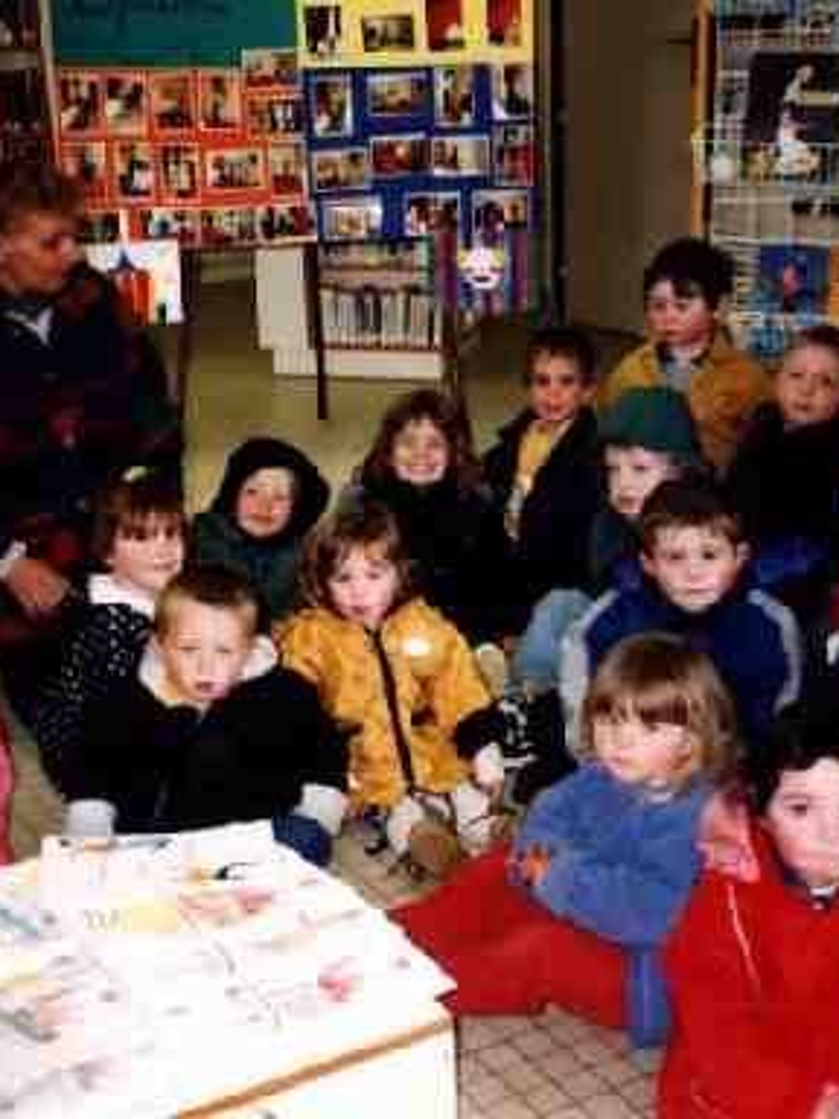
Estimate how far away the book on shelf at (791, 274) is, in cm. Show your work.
Edges: (754, 279), (828, 279)
Real span ~ 19.5 cm
Span in pixels = 828 - 754 = 74 px
Focal length ~ 1750 px
Depth = focal length * real span / span in pixels = 1750 * 19.5 / 74 = 461.1 cm
